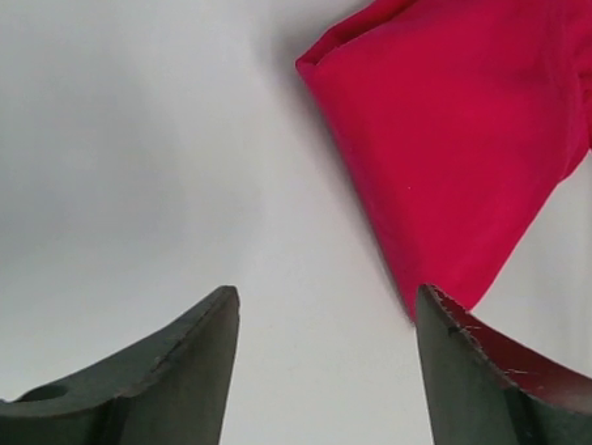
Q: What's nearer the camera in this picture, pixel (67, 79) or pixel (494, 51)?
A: pixel (67, 79)
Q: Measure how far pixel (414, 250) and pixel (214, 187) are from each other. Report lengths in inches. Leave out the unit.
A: 4.0
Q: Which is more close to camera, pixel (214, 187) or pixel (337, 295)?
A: pixel (214, 187)
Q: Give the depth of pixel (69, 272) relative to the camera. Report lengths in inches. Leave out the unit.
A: 7.0
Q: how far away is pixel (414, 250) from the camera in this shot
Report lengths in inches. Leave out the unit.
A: 9.6
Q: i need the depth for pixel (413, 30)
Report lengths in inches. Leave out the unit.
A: 9.0
